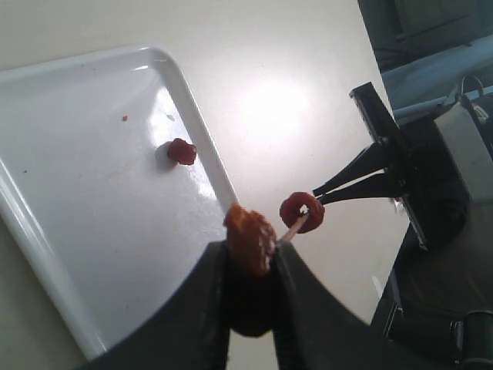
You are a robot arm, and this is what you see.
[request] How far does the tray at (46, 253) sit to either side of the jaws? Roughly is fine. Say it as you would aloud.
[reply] Left: one hundred twenty-nine millimetres
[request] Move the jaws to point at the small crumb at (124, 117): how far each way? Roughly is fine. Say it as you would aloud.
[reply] Left: one hundred one millimetres / up: one millimetre
